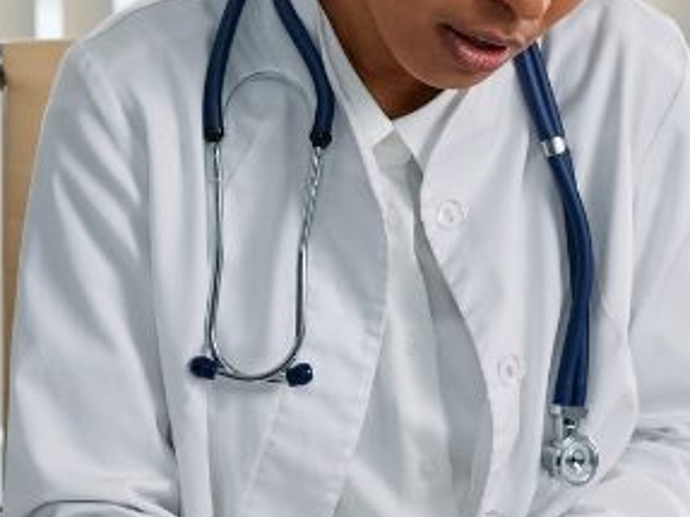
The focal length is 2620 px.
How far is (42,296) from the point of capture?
1619 mm

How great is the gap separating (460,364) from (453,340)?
0.05 ft

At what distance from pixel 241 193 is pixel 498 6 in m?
0.22

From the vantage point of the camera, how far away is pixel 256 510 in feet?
5.45

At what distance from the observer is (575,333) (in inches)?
66.2

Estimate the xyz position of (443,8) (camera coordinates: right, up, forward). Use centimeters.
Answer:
(6, 15, 158)

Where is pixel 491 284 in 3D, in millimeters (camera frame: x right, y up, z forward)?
(95, -17, 1694)

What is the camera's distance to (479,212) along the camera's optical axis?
1712 mm

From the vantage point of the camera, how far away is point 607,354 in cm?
171

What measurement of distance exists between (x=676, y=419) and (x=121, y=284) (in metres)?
0.38

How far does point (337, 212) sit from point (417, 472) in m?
0.18

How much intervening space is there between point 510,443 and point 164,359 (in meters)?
0.23

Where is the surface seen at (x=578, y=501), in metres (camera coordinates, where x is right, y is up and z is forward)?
(0.15, -0.15, 1.65)

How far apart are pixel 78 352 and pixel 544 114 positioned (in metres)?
0.35

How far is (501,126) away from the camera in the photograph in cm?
173

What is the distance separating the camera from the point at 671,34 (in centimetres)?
182

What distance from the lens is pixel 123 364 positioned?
1.61 meters

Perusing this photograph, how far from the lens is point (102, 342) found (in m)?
1.61
